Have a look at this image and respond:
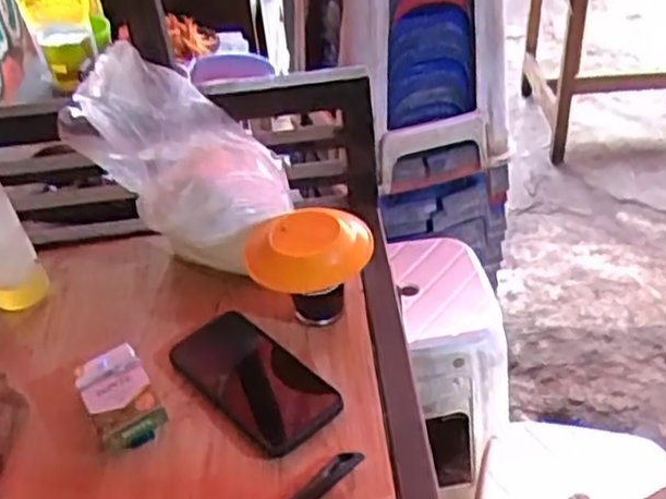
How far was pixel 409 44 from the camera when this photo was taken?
4.472 ft

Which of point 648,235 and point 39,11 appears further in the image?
point 648,235

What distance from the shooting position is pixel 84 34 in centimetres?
170.3

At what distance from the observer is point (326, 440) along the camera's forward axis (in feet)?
2.22

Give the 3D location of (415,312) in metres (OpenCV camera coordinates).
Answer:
(0.137, 0.103, 1.302)

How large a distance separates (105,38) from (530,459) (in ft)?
4.79

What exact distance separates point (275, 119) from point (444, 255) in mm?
613

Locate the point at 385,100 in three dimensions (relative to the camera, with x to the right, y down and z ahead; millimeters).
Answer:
(92, -261, 1393)

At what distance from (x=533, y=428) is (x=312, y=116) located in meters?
0.63

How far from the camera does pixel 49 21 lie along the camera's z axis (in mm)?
1746

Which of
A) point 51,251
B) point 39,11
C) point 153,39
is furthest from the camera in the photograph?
point 39,11

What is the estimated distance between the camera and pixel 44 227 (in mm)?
952

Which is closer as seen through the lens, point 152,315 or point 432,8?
point 152,315

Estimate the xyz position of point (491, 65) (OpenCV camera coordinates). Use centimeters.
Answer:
(27.5, -31.9, 137.1)

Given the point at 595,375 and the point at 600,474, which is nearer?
the point at 600,474

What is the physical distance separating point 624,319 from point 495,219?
0.74 meters

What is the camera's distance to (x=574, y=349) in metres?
2.01

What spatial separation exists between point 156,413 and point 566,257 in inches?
73.01

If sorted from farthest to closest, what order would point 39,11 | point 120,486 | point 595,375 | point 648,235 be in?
point 648,235 > point 595,375 > point 39,11 > point 120,486

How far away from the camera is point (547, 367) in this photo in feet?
6.41

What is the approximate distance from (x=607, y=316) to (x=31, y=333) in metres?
1.69

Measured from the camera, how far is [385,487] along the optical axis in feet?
2.09

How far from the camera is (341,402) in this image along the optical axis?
698 millimetres
